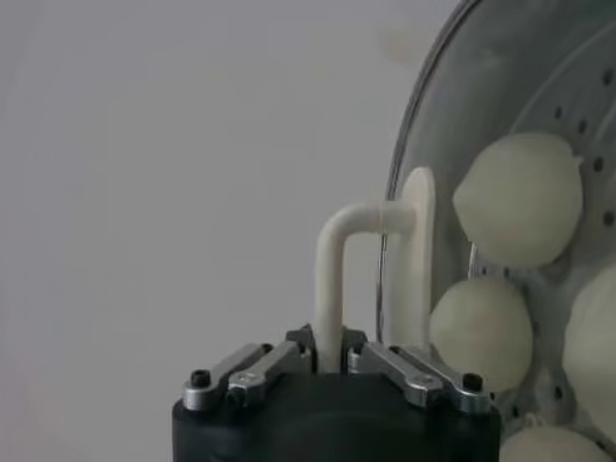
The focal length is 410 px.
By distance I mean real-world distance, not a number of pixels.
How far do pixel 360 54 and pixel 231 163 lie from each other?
0.23 metres

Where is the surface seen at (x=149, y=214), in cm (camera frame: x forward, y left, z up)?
(51.1, 19.6, 2.1)

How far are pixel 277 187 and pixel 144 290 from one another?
206 millimetres

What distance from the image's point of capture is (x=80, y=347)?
19.09 inches

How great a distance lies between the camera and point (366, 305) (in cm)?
54.1

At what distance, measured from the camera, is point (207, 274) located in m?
0.51

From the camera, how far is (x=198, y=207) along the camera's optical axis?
0.52 meters

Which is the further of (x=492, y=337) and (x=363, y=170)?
(x=363, y=170)

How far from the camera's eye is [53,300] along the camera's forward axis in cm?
48.8

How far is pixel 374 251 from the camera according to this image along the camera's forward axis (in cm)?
55.1

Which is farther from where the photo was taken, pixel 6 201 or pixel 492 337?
pixel 6 201

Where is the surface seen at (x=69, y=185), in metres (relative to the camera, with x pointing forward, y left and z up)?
(0.506, 0.293, 0.056)

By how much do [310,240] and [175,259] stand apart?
6.67 inches

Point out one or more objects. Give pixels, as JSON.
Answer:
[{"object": "glass lid", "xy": [408, 226]}, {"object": "steamed baozi", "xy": [517, 198]}]

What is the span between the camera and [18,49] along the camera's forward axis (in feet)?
1.69

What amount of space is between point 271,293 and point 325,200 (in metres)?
0.14

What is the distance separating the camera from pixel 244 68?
0.54 metres
